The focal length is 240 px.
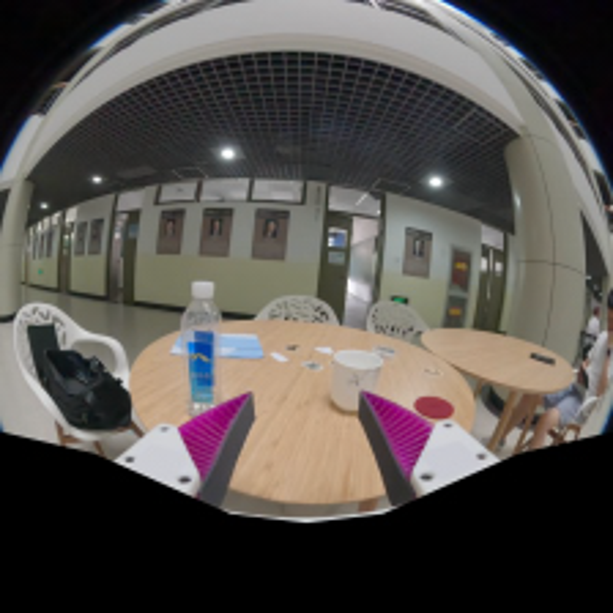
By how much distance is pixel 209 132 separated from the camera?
2.085 m

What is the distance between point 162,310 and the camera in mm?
4255

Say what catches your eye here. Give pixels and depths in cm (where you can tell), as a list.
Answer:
- wooden table (296, 452): 28.9 cm
- upright water bottle (201, 348)
- floor (138, 329): 289.6 cm
- white cup (357, 370): 38.2 cm
- white chair (94, 348)
- dark grid ceiling (288, 105): 163.3 cm

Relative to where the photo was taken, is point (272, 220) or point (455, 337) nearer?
point (455, 337)

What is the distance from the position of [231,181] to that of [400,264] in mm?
3627

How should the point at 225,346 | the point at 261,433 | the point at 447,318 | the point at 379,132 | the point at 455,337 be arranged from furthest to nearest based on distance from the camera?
1. the point at 447,318
2. the point at 379,132
3. the point at 455,337
4. the point at 225,346
5. the point at 261,433

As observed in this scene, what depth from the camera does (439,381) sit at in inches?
21.64

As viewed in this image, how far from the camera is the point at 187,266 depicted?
4191mm

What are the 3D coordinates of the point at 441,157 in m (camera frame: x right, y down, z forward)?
(1.665, -1.827, 2.157)

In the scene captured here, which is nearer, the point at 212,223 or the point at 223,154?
the point at 223,154

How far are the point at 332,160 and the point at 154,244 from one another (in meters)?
3.745

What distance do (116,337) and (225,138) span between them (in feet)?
9.661

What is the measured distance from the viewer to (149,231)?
3995mm

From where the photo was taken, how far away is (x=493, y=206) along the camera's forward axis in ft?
10.119

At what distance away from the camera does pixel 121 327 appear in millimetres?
2848

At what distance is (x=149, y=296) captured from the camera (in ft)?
13.906

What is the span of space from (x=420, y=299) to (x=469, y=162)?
9.762 ft

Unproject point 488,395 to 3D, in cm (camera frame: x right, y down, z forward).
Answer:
(203.3, 100.6, 193.7)
